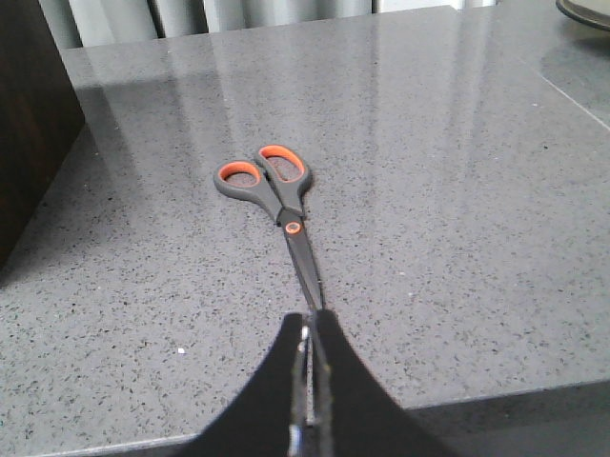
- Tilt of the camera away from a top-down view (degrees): 50
